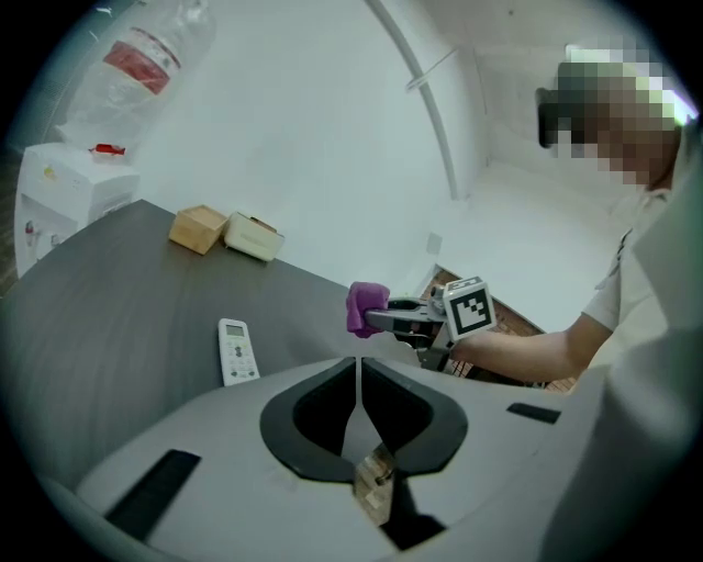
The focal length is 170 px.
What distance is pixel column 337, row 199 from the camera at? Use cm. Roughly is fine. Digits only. 79
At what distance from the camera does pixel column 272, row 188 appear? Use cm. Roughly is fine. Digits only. 58
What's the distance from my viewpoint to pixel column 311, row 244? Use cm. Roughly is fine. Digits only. 84
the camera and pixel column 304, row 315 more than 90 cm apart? no
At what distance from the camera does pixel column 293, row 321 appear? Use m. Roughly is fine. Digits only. 0.41
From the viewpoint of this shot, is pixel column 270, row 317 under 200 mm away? no
